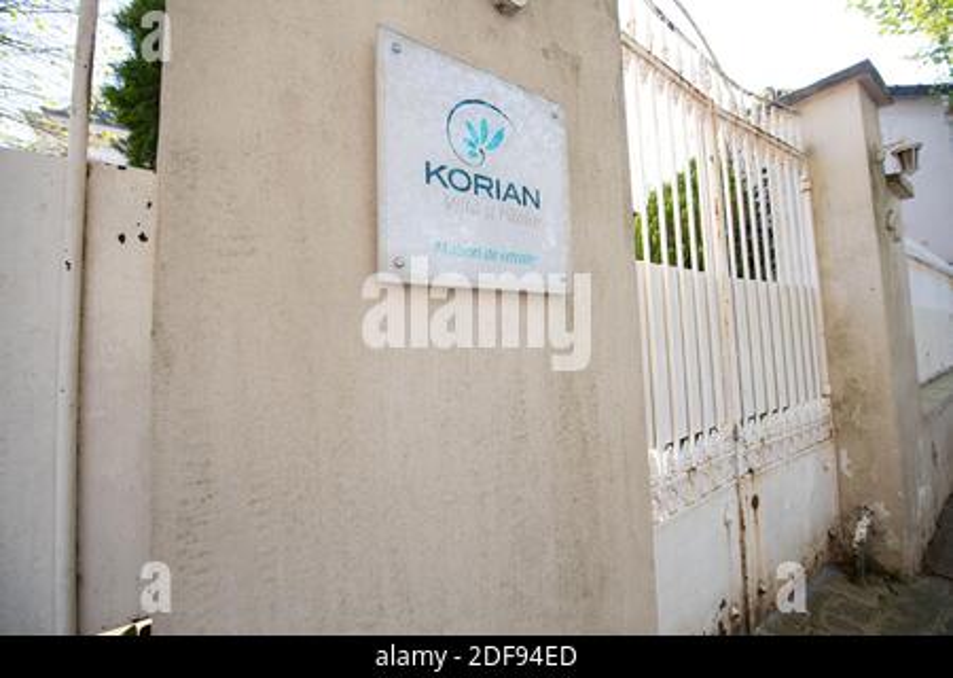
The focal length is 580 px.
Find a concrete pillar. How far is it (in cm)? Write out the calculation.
Location: (865, 314)
Opposite edges: (843, 73), (890, 568)
Size in pixels = sqrt((890 - 843)^2 + (568 - 73)^2) = 497 px
Physical size: about 225.4 cm
Distance = focal length * physical size / size in pixels = 580 * 225.4 / 497 = 263.0 cm
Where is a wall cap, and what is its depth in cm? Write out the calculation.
Location: (846, 77)
Opposite edges: (782, 98), (886, 83)
Size in pixels = sqrt((886 - 782)^2 + (98 - 83)^2) = 105 px
Physical size: about 47.7 cm
Distance = focal length * physical size / size in pixels = 580 * 47.7 / 105 = 263.5 cm
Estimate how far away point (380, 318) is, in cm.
105.9
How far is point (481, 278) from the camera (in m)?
1.152
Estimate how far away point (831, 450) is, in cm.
265.1
